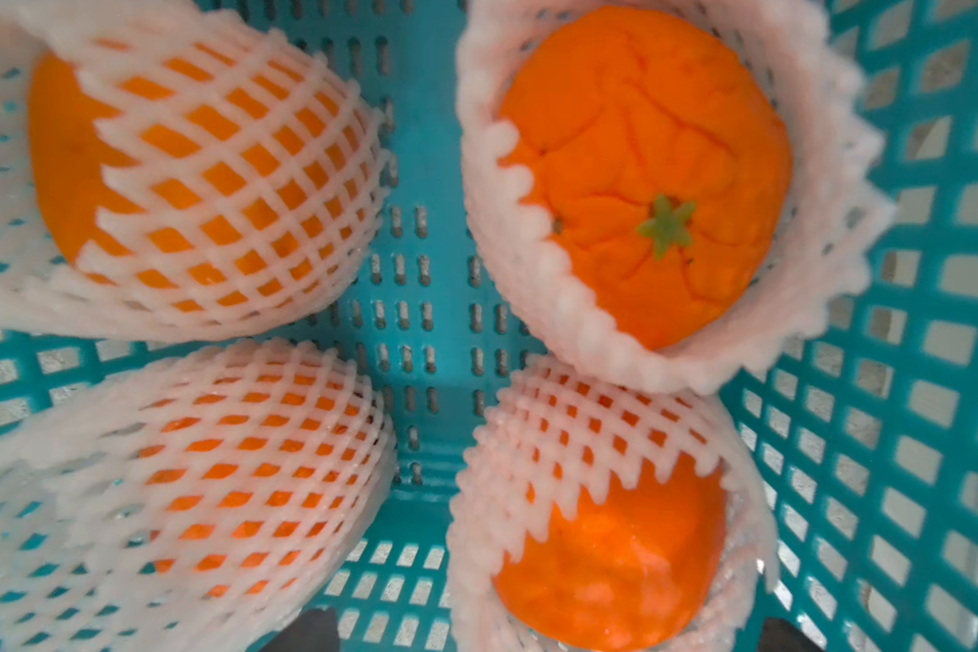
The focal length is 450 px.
| the round orange fruit at pixel [654, 147] horizontal side vs hand | Right. |
| fingertips to the round orange fruit at pixel [654, 147] along approach axis | 2.6 cm. |
